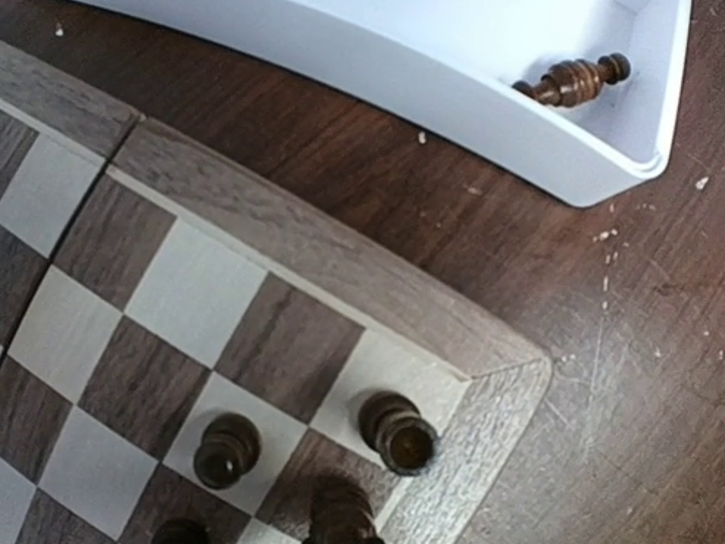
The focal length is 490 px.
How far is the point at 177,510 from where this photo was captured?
12.0 cm

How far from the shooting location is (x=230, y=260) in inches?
5.10

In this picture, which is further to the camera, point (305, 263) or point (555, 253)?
point (555, 253)

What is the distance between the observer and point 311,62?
15.3 centimetres

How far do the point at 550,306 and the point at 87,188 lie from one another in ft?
0.50

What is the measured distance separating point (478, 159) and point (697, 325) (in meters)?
0.11

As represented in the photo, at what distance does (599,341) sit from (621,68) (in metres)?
0.10

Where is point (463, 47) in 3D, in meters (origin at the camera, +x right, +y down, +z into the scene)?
(0.038, -0.083, 0.168)

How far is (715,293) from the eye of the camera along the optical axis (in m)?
0.17

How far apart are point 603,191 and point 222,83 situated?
0.13 metres

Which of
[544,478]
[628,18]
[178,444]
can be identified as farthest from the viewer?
[628,18]

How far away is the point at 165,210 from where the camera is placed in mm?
129

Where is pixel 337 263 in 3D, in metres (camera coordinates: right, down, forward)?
(-0.007, -0.002, 0.132)

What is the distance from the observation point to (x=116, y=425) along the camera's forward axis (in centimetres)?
12.1

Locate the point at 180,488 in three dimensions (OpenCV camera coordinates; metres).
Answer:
(-0.050, 0.059, 0.121)

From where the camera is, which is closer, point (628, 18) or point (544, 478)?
point (544, 478)

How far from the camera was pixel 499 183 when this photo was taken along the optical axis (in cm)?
16.6

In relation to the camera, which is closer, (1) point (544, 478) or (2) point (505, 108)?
(2) point (505, 108)

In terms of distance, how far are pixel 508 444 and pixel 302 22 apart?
13.6cm

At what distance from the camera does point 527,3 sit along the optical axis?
17.4 centimetres

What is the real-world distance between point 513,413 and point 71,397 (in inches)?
4.98

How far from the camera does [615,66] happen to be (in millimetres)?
159

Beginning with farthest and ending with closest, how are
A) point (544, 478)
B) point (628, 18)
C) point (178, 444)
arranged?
1. point (628, 18)
2. point (544, 478)
3. point (178, 444)
